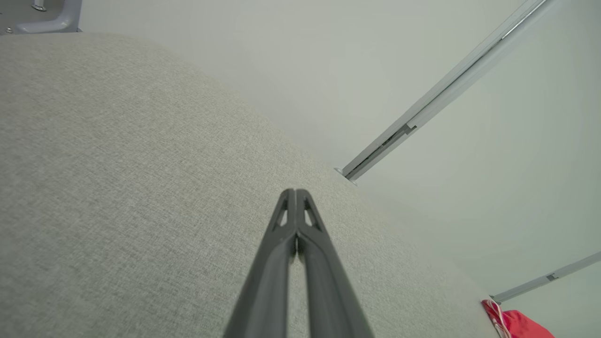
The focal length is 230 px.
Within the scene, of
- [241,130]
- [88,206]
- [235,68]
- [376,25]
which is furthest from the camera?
[235,68]

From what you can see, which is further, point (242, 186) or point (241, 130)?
point (241, 130)

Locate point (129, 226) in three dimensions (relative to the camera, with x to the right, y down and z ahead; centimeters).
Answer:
(-10.9, 4.2, 14.7)

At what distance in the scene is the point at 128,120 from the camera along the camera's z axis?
0.680 ft

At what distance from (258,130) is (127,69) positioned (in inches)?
6.79

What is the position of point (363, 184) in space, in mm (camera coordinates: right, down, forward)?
(220, 76, 798)

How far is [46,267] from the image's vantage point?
0.365 feet

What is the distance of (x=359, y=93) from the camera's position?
2.136 ft

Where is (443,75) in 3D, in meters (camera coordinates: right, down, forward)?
(0.377, -0.227, 0.599)

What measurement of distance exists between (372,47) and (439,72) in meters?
0.19

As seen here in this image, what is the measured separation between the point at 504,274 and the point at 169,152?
4.240ft

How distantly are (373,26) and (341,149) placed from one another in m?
0.35

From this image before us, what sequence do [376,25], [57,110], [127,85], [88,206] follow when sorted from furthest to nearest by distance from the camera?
[376,25], [127,85], [57,110], [88,206]

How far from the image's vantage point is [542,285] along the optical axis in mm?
922

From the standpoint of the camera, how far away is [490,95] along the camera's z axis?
1.986ft

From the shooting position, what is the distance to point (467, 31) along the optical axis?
54.0 centimetres

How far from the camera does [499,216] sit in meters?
0.79

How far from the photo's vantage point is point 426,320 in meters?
0.27

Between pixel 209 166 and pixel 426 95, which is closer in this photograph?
pixel 209 166

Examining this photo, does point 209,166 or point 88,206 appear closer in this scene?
point 88,206

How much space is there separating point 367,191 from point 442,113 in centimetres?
33.2

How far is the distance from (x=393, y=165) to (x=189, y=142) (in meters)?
0.66

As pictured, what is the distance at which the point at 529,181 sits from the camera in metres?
0.71
